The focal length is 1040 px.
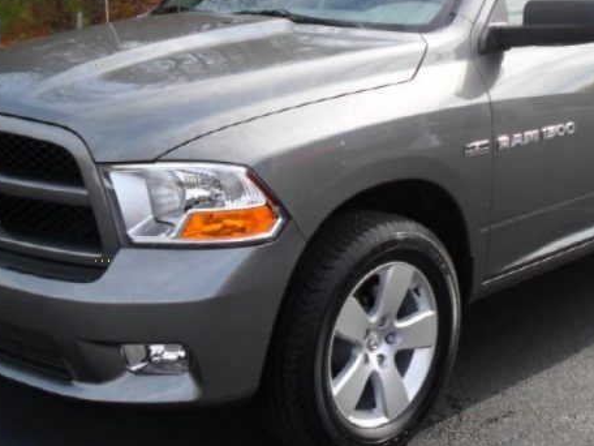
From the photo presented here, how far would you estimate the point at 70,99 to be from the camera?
10.2 feet

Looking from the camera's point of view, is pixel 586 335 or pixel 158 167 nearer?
pixel 158 167

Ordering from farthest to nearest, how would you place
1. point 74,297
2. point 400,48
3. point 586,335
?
point 586,335 > point 400,48 > point 74,297

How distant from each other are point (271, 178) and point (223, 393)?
0.63 m

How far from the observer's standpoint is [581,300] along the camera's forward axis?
5.13 m

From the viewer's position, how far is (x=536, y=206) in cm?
393

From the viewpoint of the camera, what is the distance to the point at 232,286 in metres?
2.92

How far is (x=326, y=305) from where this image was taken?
3.13m

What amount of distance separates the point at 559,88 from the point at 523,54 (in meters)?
0.21

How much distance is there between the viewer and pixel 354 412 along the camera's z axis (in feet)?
11.3

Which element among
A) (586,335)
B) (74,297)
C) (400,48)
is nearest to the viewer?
(74,297)

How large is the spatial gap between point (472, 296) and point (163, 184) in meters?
1.44

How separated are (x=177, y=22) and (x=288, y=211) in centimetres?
142

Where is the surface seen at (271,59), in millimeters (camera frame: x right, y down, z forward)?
(-83, -538, 3436)

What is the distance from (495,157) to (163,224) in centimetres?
133

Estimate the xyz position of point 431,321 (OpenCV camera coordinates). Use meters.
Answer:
(0.46, 0.34, 3.57)

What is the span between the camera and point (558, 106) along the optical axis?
3.93 metres

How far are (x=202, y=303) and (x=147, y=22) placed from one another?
5.66 feet

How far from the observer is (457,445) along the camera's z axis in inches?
143

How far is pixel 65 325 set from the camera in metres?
2.93

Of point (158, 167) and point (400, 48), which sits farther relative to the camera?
point (400, 48)

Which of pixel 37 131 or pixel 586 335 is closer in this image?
pixel 37 131

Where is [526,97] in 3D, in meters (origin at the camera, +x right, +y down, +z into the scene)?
(0.84, -0.46, 3.79)
